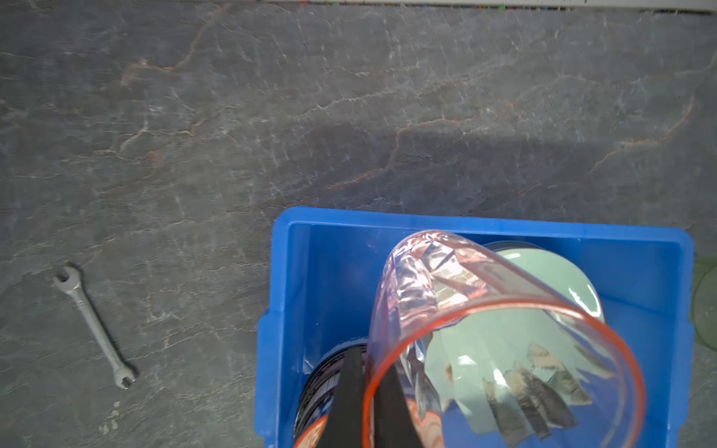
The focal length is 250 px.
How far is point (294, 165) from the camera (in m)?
0.29
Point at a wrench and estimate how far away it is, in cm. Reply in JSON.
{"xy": [71, 285], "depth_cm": 26.5}
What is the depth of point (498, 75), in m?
0.30
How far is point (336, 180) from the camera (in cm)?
29.0
